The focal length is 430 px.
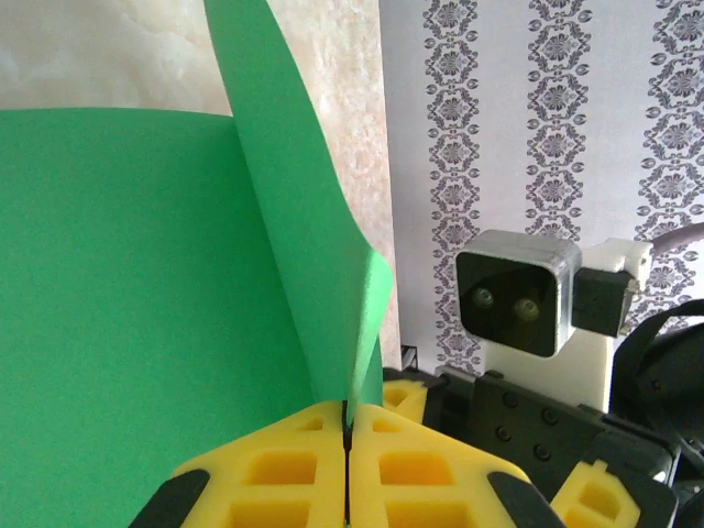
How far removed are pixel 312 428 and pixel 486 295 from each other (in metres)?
0.107

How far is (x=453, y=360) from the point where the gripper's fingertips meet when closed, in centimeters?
65.2

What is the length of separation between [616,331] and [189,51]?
0.242m

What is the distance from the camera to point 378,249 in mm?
544

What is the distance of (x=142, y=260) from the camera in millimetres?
188

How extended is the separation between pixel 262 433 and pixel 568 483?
0.108m

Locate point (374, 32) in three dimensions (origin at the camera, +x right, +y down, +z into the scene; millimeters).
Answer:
(36, -281, 513)

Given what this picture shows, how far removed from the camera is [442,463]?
69 mm

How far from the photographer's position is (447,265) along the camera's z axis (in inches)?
26.33

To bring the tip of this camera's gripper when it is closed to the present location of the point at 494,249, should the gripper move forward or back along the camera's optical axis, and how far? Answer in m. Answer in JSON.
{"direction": "forward", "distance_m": 0.069}

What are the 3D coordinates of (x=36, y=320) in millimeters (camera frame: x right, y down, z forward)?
(-112, 19, 155)

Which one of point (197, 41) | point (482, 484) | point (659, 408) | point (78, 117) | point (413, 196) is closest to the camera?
point (482, 484)

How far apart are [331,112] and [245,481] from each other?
1.252 feet

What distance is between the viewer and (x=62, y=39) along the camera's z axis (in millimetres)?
169

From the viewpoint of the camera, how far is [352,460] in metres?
0.068

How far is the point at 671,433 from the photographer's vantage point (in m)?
0.196

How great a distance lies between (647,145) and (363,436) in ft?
2.011

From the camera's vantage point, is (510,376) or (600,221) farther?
(600,221)

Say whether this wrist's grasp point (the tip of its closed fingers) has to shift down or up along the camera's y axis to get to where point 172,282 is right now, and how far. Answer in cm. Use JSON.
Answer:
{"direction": "up", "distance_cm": 2.8}

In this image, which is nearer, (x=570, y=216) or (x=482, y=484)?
(x=482, y=484)

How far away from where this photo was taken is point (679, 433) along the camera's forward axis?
0.196m

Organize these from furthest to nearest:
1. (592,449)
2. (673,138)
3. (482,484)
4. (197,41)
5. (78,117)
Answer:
(673,138), (197,41), (78,117), (592,449), (482,484)

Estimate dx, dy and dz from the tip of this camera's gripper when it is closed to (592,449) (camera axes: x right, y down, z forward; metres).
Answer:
(0.082, 0.026, 0.049)

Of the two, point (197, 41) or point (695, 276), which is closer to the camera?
point (197, 41)

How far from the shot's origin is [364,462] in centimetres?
6.7

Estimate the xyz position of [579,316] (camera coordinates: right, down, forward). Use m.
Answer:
(0.085, 0.018, 0.156)

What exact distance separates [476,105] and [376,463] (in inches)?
23.83
